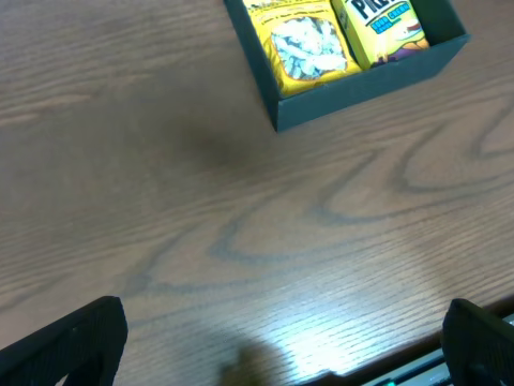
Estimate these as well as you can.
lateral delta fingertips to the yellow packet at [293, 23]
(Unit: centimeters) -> 1.3 centimeters right
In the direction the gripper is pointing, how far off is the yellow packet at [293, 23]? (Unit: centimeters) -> approximately 34.7 centimeters
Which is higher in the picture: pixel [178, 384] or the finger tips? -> the finger tips
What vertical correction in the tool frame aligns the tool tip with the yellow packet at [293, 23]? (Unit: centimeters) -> 7.3 centimeters up
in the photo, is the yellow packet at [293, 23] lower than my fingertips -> no
